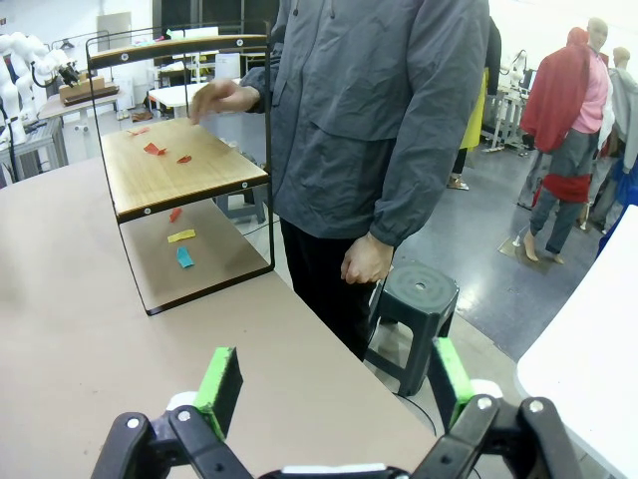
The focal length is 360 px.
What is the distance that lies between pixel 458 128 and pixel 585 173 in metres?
1.967

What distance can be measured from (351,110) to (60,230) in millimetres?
638

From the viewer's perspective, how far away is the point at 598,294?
1.770 feet

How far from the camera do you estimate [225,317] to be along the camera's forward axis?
472mm

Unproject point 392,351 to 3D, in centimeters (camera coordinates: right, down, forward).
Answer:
(29.7, 42.6, 141.0)

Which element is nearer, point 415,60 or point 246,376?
point 246,376

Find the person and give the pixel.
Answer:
[369,120]

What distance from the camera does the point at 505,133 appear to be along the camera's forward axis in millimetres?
4466

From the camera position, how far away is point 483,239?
236.5 centimetres

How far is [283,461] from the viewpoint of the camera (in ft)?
1.023

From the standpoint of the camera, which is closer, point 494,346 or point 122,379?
point 122,379

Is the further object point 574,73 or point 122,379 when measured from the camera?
point 574,73

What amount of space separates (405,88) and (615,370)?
1.852 ft

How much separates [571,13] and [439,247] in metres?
4.145

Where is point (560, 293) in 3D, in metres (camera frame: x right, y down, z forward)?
(1.529, 0.292, 1.909)

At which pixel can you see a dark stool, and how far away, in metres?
(419,293), 1.225 metres

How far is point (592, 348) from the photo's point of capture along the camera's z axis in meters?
0.431

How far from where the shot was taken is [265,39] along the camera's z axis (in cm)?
36.8

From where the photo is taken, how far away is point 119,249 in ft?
1.909

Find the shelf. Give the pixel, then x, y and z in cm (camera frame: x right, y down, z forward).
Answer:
(184,165), at (-19.7, -12.0, 48.9)
